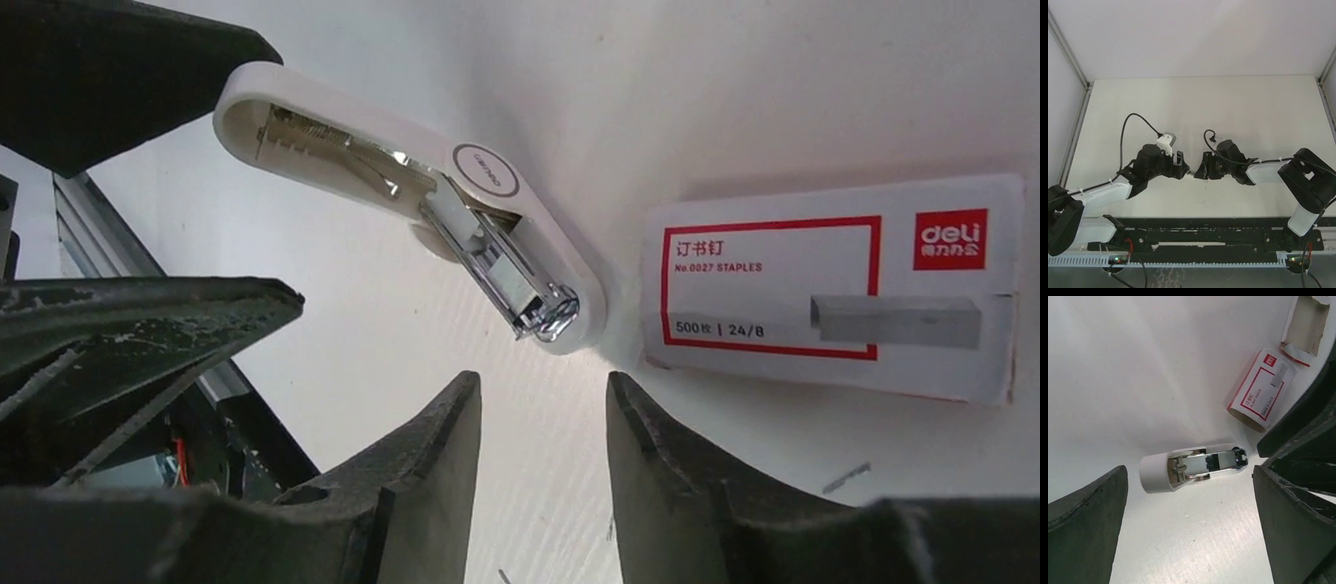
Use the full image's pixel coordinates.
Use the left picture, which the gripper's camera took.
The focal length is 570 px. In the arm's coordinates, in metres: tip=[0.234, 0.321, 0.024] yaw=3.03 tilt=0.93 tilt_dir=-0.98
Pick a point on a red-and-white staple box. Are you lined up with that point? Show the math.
Red-and-white staple box: pixel (835, 283)
Spot straight below the gripper: (588, 363)
Error right in the image ~ 0.067 m
Error up in the image ~ 0.033 m
Image right, in the arm's axes = (cos(yaw), sin(yaw)) = (cos(3.03), sin(3.03)) = (-0.994, 0.111)
Image up, in the arm's axes = (-sin(yaw), cos(yaw)) = (-0.111, -0.994)
Move = error right * image right + error up * image up = 0.067 * (-0.994, 0.111) + 0.033 * (-0.111, -0.994) = (-0.070, -0.025) m
New position = tip + move = (0.234, 0.321) + (-0.070, -0.025) = (0.164, 0.296) m
Distance to move = sqrt((-0.070)**2 + (-0.025)**2) = 0.074 m
Lined up (within 0.02 m)? 0.074 >= 0.02, so no
